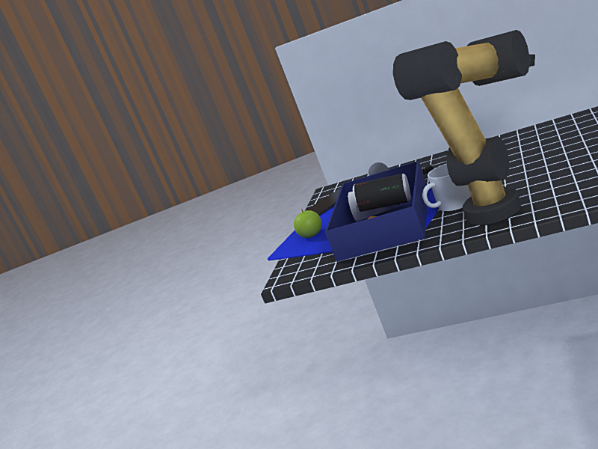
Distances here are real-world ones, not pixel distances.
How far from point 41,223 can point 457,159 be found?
4516 mm

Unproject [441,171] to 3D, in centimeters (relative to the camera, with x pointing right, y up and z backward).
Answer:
(32.6, 12.1, -164.9)

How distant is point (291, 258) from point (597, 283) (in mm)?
1104

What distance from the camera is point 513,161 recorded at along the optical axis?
1.743 meters

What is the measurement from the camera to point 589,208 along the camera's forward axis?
1.367 meters

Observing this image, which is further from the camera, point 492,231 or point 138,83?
point 138,83

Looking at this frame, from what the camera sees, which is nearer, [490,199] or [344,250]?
[490,199]

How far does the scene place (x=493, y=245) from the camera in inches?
55.95

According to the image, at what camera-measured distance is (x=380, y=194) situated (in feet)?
5.318

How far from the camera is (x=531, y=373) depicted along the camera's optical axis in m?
2.036

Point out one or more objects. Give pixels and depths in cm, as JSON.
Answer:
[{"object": "can", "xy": [381, 192], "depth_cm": 162.0}]

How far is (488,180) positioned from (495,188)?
0.027 metres

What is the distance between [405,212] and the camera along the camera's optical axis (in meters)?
1.502

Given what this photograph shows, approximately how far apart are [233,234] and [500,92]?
238.9 centimetres

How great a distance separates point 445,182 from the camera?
5.165 ft

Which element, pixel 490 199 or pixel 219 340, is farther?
pixel 219 340

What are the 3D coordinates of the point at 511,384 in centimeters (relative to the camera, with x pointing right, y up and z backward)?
(59.7, -44.8, -202.3)

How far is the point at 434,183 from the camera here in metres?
1.593
